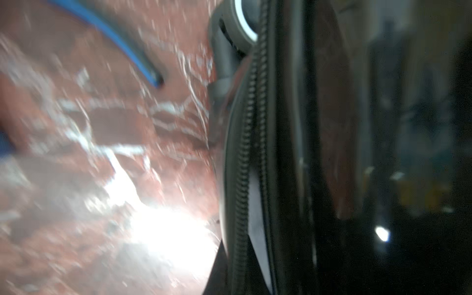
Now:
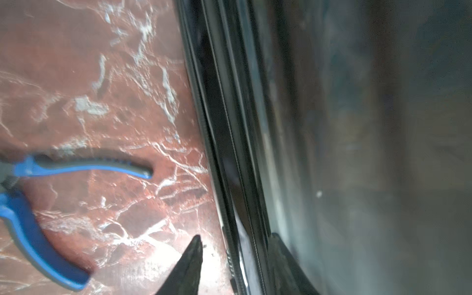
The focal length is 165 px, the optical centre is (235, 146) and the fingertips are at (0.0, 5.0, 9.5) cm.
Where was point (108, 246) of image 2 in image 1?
[57, 133]
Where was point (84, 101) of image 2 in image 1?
out of view
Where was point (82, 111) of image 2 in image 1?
out of view
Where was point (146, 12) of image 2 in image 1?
out of view
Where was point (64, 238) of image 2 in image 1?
[7, 87]
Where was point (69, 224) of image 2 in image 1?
[24, 74]
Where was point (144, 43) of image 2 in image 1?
out of view
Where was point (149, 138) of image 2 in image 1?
[179, 44]
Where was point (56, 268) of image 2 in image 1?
out of view
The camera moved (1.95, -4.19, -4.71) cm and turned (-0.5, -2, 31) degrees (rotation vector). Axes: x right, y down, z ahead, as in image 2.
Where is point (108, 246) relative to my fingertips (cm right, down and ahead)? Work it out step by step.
In image 1: (57, 133)
Lens distortion: small, but non-square pixels can throw off triangulation
Depth ≈ 18.2 cm
Right of the camera ≈ -14.0 cm
Down from the camera ≈ 10.4 cm
Offset = (right, down, depth) - fingertips = (-14.0, 10.4, 18.2) - (0.0, 5.0, 9.5) = (-14.0, 5.4, 8.7) cm
If I closed now, would that point be between the fingertips? no
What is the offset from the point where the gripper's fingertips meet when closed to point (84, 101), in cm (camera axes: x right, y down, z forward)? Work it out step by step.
In image 1: out of view, so can't triangulate
Depth ≈ 18.1 cm
Right of the camera ≈ -16.6 cm
Down from the camera ≈ -4.6 cm
Offset = (right, down, depth) - fingertips = (-16.6, -4.6, 18.1) - (0.0, 5.0, 9.5) = (-16.6, -9.6, 8.6) cm
If I closed now, would that point be between the fingertips? no
